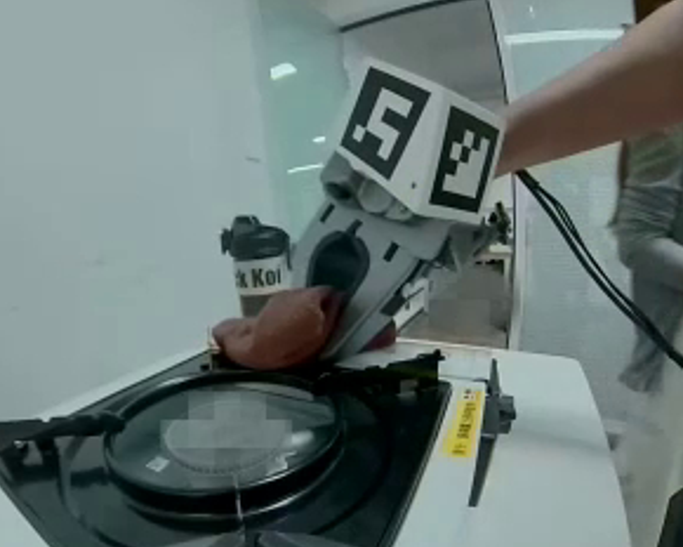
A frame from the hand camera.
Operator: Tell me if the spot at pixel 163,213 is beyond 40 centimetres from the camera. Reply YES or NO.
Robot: YES
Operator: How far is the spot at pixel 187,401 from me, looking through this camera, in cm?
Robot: 20.0 centimetres
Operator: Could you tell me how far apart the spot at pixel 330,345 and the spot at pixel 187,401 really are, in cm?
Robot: 10.4 centimetres
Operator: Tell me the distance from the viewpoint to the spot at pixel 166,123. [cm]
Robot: 104.0 centimetres
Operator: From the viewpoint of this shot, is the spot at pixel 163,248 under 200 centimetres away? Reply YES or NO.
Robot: YES
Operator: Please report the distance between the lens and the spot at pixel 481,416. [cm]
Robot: 19.8 centimetres
